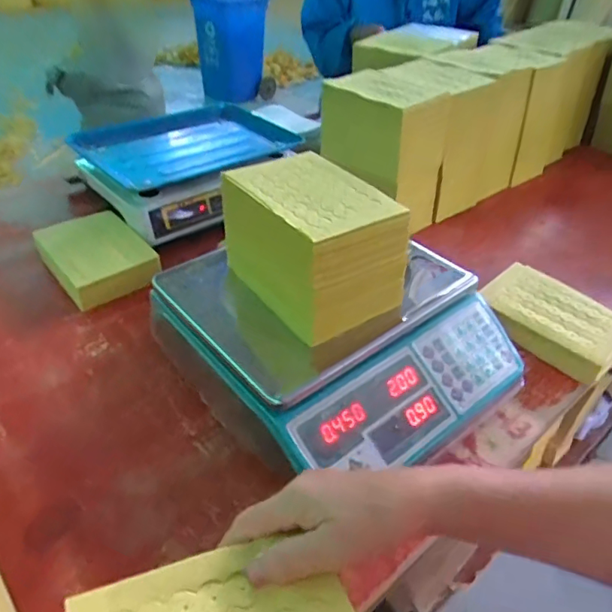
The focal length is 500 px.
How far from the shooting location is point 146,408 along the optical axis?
1.752ft

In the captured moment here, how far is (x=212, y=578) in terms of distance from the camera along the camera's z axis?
31.8 cm

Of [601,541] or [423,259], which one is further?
[423,259]

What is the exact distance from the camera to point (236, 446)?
0.494 metres

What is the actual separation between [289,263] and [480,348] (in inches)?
9.57

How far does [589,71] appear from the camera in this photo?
117.4 cm

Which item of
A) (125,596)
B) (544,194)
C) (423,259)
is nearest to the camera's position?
(125,596)

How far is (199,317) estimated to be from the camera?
49.8cm

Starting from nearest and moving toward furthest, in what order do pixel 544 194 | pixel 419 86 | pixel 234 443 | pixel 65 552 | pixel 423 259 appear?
pixel 65 552 → pixel 234 443 → pixel 423 259 → pixel 419 86 → pixel 544 194

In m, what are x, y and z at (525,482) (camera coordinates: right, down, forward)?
(0.147, 0.118, 0.337)

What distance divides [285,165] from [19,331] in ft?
1.256

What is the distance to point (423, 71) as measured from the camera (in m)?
0.809

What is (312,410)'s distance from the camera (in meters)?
0.450

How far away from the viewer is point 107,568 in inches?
16.40

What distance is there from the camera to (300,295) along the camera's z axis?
45.2 centimetres

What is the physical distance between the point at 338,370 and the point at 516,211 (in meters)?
0.661

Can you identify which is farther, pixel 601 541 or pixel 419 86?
pixel 419 86

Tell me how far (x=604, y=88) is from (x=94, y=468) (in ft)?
4.594

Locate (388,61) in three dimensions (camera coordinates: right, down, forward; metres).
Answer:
(0.154, -0.456, 0.941)

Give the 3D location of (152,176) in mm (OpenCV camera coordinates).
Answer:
(-219, -184, 717)

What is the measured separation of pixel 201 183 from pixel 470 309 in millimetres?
414

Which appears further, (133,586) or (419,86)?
(419,86)

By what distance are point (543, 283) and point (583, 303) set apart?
0.054 meters
